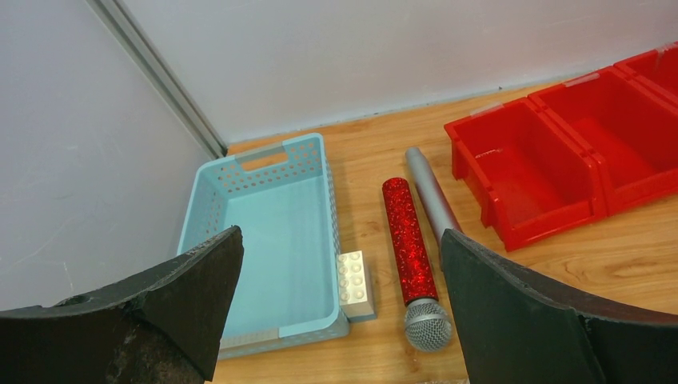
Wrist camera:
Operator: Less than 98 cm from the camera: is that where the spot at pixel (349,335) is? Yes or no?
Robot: yes
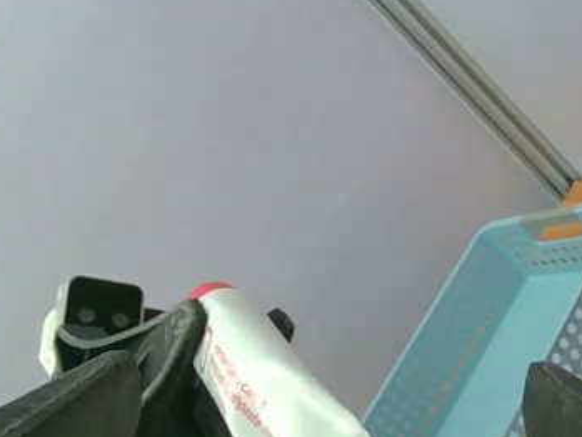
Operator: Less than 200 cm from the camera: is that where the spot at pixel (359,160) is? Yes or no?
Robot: yes
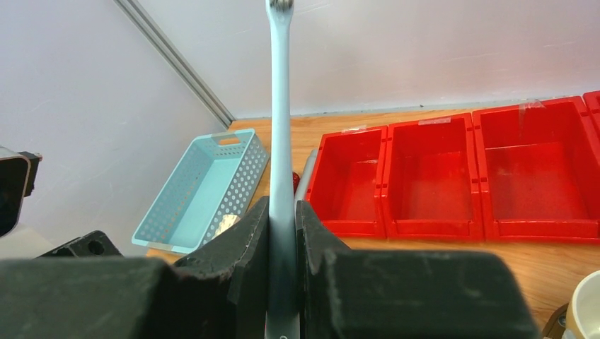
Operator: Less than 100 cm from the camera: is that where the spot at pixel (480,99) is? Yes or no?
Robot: yes
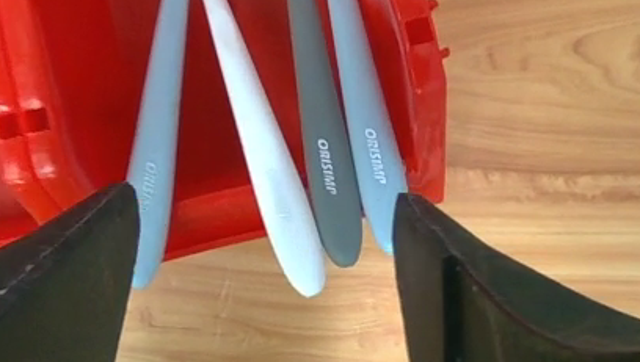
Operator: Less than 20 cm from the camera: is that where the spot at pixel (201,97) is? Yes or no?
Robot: no
